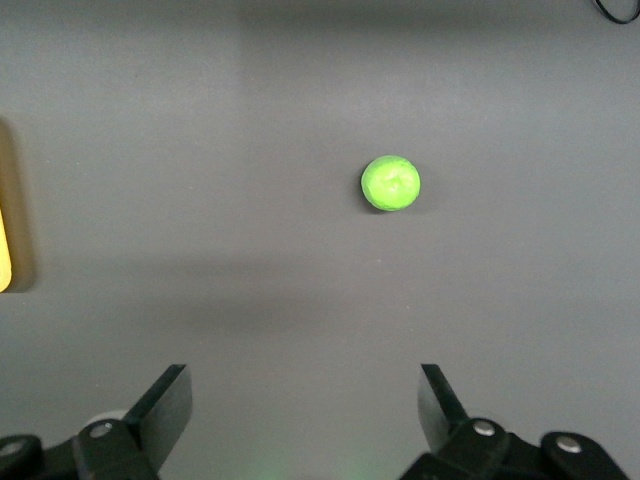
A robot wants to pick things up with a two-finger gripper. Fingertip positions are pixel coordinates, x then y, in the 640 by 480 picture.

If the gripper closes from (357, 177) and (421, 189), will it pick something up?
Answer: Yes

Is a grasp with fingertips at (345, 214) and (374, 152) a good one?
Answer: No

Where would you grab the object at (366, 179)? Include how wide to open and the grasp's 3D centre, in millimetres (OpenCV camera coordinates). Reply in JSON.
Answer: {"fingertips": [[376, 214], [403, 150]], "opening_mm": 90, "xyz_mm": [88, -77, 509]}

